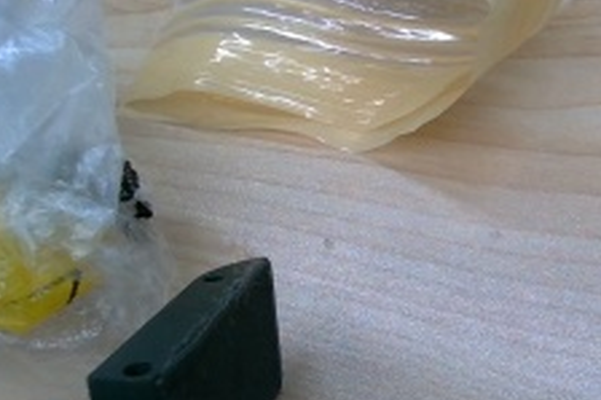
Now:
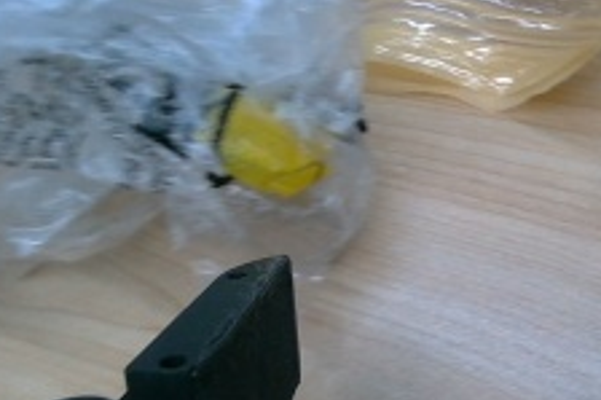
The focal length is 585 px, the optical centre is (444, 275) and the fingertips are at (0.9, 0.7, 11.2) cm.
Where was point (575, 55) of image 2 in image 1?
[456, 75]
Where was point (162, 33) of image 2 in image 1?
out of view
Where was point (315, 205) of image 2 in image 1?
[88, 322]
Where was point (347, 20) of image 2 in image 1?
[80, 75]
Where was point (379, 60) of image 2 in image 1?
[200, 89]
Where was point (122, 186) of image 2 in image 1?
out of view
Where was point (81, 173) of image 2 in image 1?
out of view
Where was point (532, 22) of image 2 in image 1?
[400, 31]
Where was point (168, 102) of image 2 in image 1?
out of view
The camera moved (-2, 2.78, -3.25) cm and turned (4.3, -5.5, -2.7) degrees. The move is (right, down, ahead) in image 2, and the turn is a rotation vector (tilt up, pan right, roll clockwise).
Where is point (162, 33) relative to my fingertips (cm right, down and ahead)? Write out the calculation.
Match in image 1: out of view, so can't triangulate
Depth ≈ 11.9 cm
Right of the camera = (x - centre x) · depth / focal length = (162 - 444) · 11.9 / 585 = -5.7 cm
Down from the camera = (y - centre y) · depth / focal length = (33 - 275) · 11.9 / 585 = -4.9 cm
From the fingertips = (right, down, depth) - fingertips = (-5.7, -4.9, 11.9) - (0.9, 0.7, 11.2) = (-6.6, -5.6, 0.7) cm
If I closed now, would that point be between the fingertips? no
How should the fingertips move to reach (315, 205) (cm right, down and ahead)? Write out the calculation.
Match in image 1: (88, 322)
Lens distortion: small
Corrected for the turn = (88, 322) rotated by (-4.3, 5.5, 2.7) degrees = (156, 348)
Parallax in x = 156 - 315 = -159 px
Pixels from centre = 156 - 444 = -288 px
Depth = (focal length · move right - pixels from centre · move ahead) / parallax = (585 · (-2) - (-288) · (-3.25)) / (-159) = (-1170 - 936) / (-159) = -2106 / (-159) = 13.2 cm
Right of the camera = (x - centre x) · depth / focal length = (315 - 444) · 13.2 / 585 = -2.9 cm
Down from the camera = (y - centre y) · depth / focal length = (205 - 275) · 13.2 / 585 = -1.6 cm
From the fingertips = (right, down, depth) - fingertips = (-2.9, -1.6, 13.2) - (0.9, 0.7, 11.2) = (-3.8, -2.3, 2.0) cm
If I closed now, would that point be between the fingertips? no
